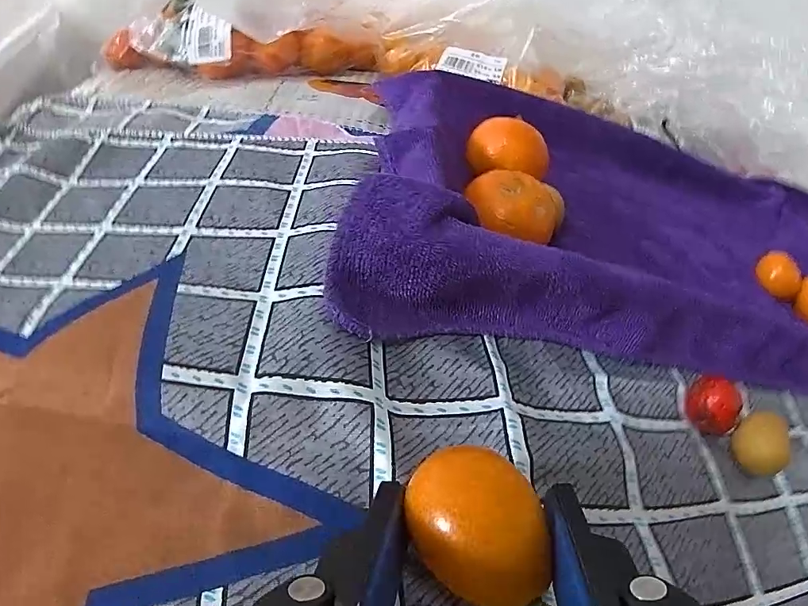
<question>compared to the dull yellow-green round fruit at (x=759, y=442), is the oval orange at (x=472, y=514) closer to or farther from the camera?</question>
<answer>closer</answer>
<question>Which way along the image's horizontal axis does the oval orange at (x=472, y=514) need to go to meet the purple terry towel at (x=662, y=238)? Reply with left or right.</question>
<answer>right</answer>
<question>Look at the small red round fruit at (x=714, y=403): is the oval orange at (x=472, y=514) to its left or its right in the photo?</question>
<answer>left</answer>
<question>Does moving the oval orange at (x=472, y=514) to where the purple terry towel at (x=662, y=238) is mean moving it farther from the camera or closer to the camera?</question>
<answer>farther</answer>
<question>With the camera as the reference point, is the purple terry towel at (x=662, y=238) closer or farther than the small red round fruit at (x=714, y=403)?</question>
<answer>farther</answer>
